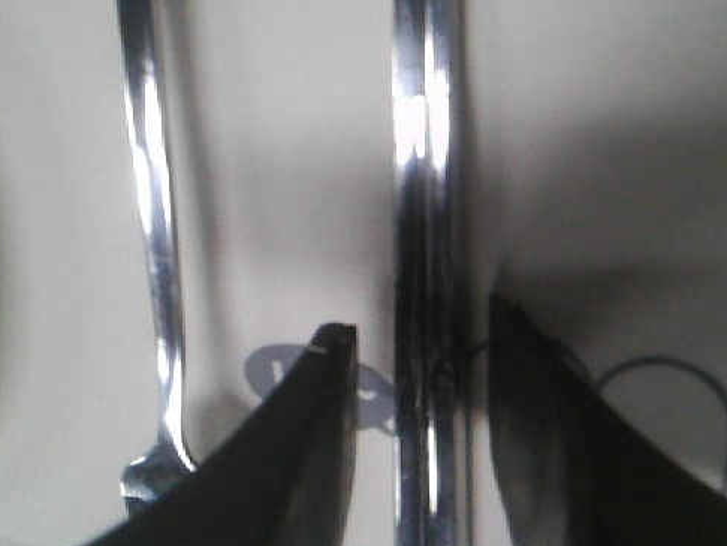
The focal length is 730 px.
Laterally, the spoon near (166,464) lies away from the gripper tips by 5.1 cm left.
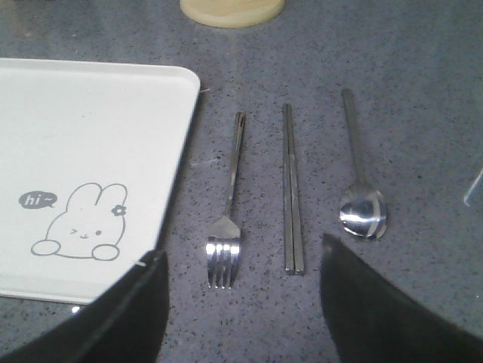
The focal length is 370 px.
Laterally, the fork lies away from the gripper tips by 1.6 cm left.
